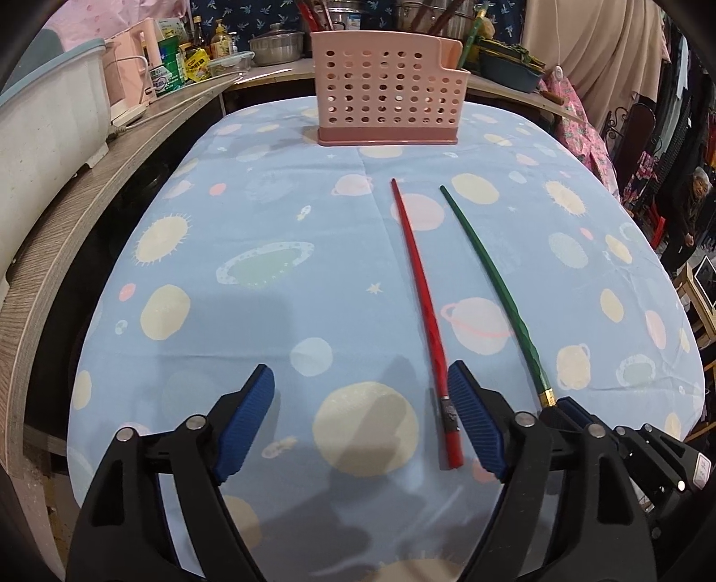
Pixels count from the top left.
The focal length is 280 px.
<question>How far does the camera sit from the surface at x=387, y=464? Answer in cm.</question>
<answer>~11.8 centimetres</answer>
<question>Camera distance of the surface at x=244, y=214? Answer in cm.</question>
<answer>~22.5 centimetres</answer>
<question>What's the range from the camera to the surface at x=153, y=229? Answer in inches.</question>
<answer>~8.6 inches</answer>
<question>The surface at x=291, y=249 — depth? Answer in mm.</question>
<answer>~200 millimetres</answer>
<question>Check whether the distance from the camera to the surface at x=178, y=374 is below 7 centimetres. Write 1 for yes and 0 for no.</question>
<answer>0</answer>
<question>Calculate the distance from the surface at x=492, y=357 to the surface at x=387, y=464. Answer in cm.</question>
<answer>~8.8 centimetres</answer>
